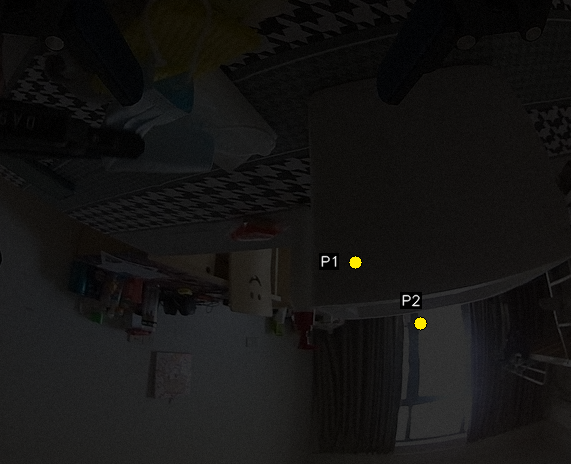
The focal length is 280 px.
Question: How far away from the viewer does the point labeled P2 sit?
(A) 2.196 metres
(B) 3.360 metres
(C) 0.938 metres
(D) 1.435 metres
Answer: (B) 3.360 metres

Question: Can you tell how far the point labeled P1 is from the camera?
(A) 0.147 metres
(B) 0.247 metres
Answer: (A) 0.147 metres

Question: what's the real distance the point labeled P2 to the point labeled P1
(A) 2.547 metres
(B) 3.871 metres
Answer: (B) 3.871 metres

